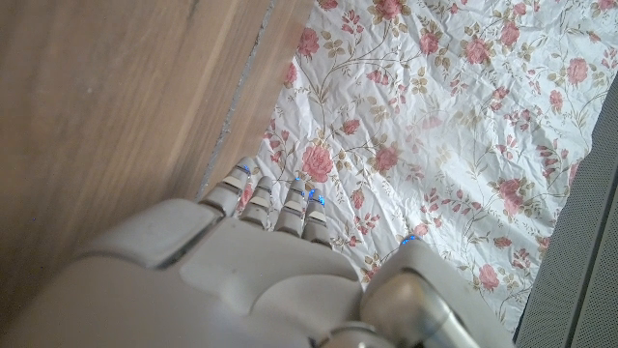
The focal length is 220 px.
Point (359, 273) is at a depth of 54.1 centimetres.
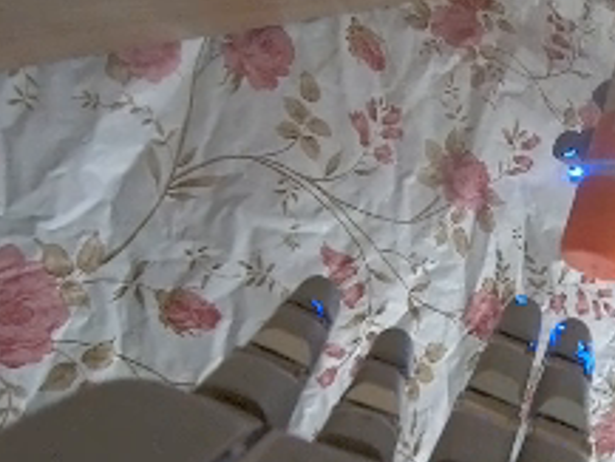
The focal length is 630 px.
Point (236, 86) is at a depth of 60.1 centimetres.
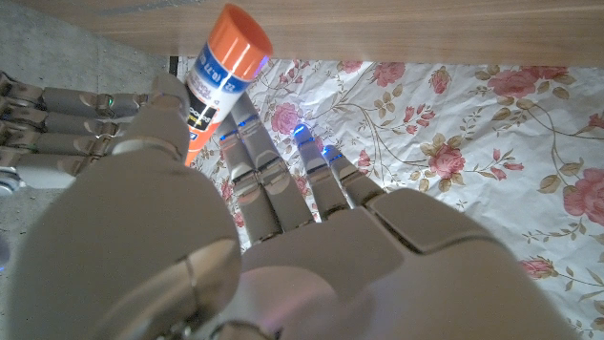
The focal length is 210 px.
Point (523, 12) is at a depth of 25.3 centimetres.
